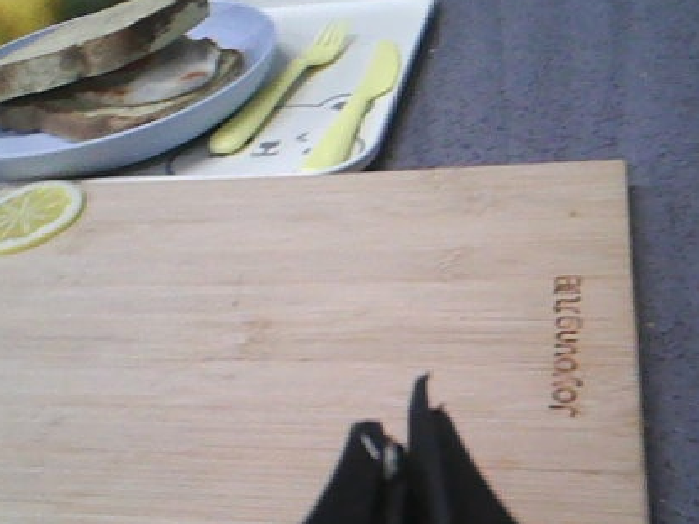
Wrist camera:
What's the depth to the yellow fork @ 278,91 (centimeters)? 51.8 cm
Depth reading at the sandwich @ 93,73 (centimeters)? 46.3 cm
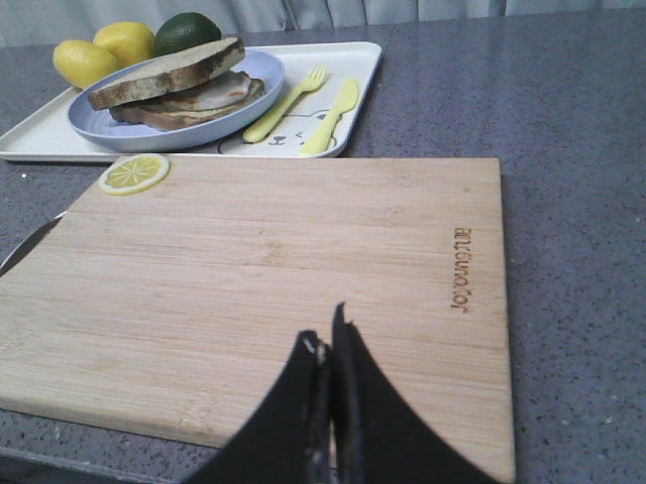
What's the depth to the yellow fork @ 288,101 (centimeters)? 52.1 cm
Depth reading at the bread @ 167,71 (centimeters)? 45.7 cm
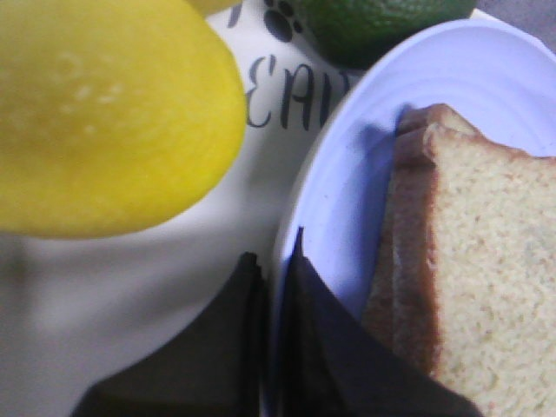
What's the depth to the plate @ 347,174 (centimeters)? 17.6 cm
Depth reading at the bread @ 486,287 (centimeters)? 14.7 cm
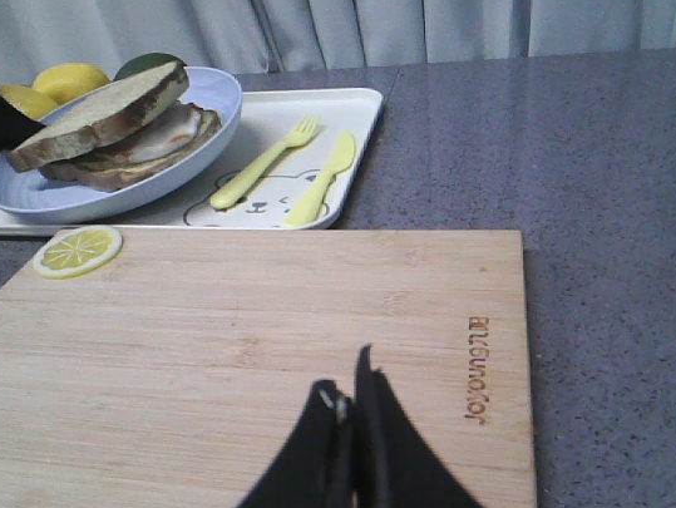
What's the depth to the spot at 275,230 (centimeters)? 42.2 cm
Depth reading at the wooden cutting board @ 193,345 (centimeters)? 33.6 cm
